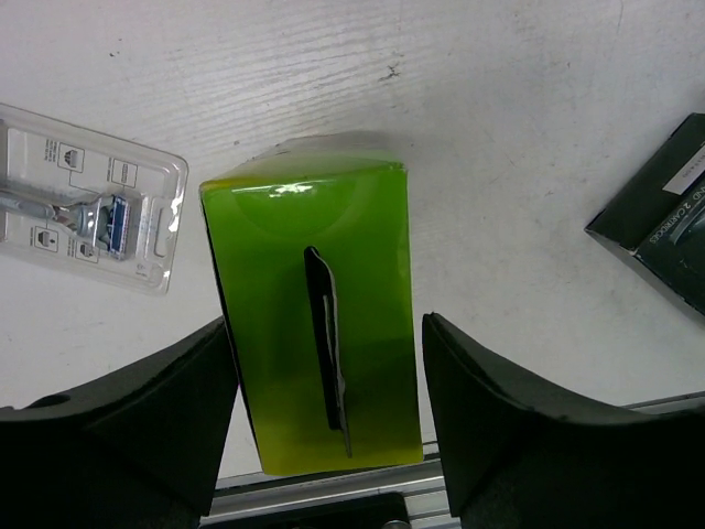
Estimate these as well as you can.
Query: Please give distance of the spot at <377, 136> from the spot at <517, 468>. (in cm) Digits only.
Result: 24.3
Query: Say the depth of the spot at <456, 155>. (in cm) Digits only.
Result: 28.4
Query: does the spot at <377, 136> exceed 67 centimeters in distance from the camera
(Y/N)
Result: N
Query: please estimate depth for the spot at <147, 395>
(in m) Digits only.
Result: 0.080
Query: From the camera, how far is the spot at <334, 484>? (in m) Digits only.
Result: 0.391
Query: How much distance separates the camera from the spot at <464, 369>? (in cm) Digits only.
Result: 9.6
